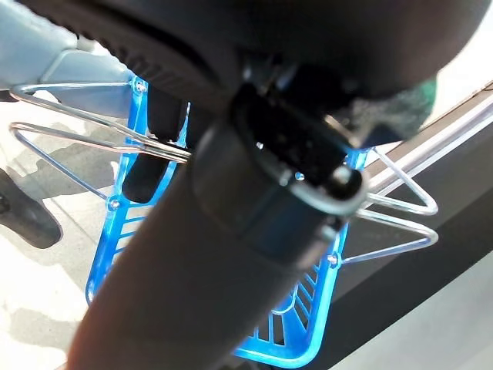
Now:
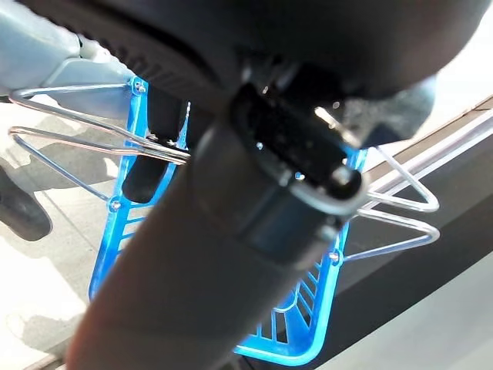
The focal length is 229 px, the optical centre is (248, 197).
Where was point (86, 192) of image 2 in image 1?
[94, 196]
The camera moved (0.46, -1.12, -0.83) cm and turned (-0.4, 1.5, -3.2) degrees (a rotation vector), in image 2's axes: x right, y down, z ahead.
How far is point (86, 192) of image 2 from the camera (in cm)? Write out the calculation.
Same point in image 1: (94, 196)
Lens distortion: small
With the camera's turn undone = (94, 196) rotated by (0.4, -1.5, 3.2) degrees = (85, 185)
Disparity in y = 185 - 192 = -7 px, too small to triangulate
Depth by eye ~ 42.8 cm
